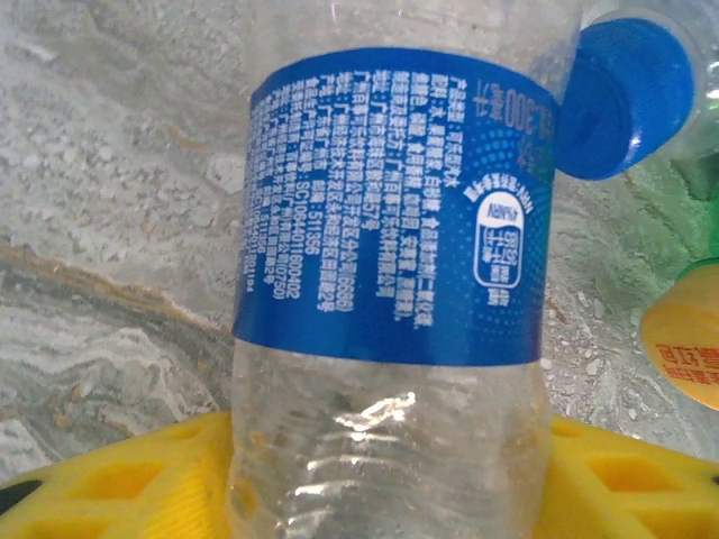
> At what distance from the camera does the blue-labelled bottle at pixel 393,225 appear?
around 0.058 m
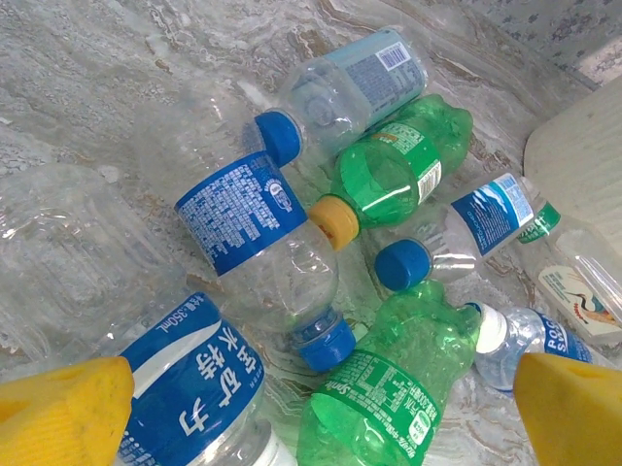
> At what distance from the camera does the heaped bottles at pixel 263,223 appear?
around 0.175 m
